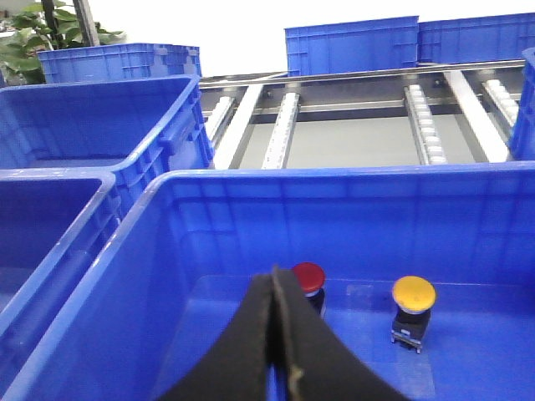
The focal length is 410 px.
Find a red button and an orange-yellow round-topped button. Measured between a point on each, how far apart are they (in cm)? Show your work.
Red button: at (311, 275), depth ≈ 43.0 cm
Orange-yellow round-topped button: at (413, 292), depth ≈ 39.2 cm
Gap across the image ≈ 9.3 cm
Depth gap = 43.0 - 39.2 = 3.8 cm
Distance = √(gap across the image² + depth gap²) = √(9.3² + 3.8²) = 10.0 cm
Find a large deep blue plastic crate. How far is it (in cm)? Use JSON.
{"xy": [162, 291], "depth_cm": 45.5}
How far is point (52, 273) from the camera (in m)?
0.37
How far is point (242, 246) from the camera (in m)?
0.51
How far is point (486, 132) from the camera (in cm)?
74.2
